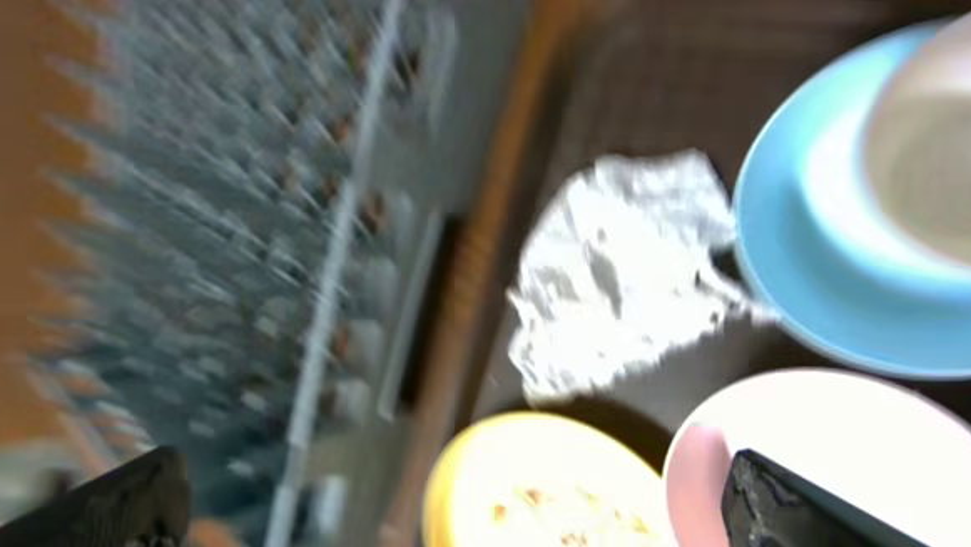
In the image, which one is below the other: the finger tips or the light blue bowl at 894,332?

the finger tips

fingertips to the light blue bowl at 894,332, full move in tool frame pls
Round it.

right by 0.17 m, down by 0.03 m, forward by 0.11 m

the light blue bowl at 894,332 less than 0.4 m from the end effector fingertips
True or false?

true

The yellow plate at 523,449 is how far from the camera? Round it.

0.33 m

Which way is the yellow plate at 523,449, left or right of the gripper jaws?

right

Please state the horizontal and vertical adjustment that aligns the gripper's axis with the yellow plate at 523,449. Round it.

right by 0.04 m, down by 0.15 m

